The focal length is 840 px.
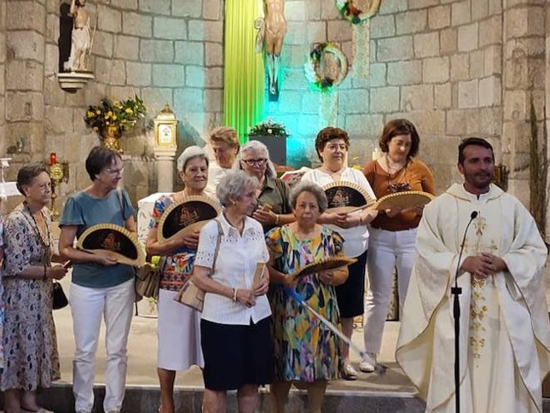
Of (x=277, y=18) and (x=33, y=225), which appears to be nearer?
(x=33, y=225)

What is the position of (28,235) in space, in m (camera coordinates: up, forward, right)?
(-0.14, 4.18, -1.24)

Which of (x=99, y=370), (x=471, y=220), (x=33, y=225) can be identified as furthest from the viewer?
(x=99, y=370)

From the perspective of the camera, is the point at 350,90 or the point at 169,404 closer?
the point at 169,404

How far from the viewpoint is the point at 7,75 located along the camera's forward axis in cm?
939

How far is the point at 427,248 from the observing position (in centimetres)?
371

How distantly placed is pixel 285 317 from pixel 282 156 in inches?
282

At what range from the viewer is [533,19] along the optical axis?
912cm

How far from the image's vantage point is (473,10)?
10372mm

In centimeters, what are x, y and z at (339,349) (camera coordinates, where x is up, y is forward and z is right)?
(-72, 425, 33)

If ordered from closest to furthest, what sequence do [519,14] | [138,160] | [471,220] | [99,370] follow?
[471,220] → [99,370] → [519,14] → [138,160]

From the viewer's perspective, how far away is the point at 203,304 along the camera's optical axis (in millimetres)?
3877

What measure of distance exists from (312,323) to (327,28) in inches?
341

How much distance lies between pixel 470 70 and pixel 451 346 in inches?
290

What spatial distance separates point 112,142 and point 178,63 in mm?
2052

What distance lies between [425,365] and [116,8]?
348 inches

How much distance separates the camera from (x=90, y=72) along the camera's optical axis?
1048cm

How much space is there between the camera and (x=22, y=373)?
13.8 feet

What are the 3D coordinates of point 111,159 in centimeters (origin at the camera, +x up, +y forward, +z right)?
(23, 408, -80)

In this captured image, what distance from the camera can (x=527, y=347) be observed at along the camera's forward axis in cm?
355

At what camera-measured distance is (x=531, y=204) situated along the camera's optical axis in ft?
30.0

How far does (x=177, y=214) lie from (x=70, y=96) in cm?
678

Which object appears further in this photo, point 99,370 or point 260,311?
point 99,370
